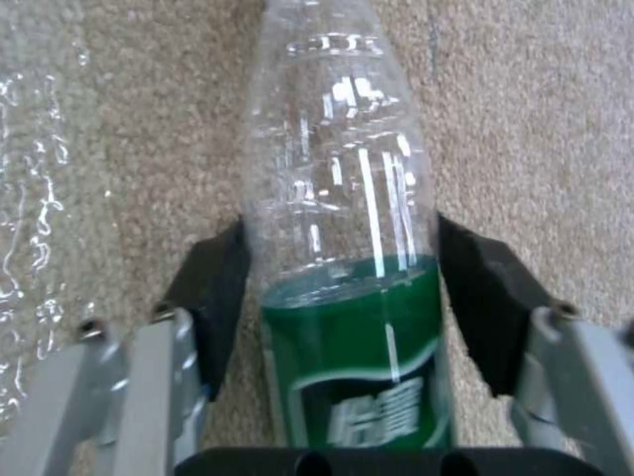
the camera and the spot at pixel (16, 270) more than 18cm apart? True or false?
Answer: false
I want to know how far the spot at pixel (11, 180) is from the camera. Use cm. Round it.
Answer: About 9cm.
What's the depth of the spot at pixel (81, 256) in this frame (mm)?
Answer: Roughly 95mm from the viewpoint.
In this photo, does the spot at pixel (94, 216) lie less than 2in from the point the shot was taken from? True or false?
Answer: false
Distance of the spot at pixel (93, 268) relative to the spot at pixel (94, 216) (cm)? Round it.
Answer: Close to 1cm.
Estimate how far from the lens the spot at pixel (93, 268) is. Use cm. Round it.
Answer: It's roughly 10cm from the lens.
